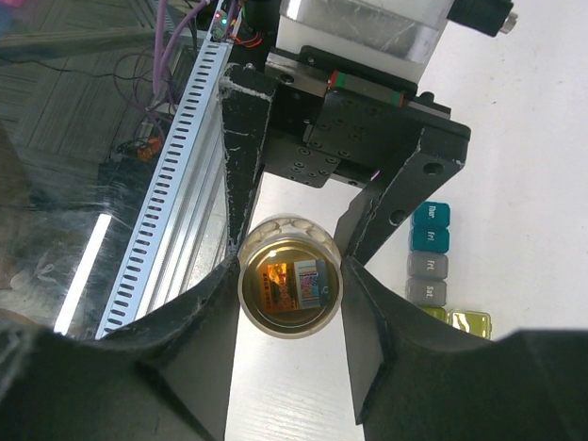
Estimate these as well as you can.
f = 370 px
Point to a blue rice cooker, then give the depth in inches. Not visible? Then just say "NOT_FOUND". NOT_FOUND
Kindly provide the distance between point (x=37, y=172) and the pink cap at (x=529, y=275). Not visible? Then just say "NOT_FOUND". NOT_FOUND
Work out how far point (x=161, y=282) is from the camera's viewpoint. roughly 17.0 in
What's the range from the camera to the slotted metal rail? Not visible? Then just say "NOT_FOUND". roughly 18.2 in
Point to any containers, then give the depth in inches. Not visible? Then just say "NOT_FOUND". (x=430, y=253), 15.7 in
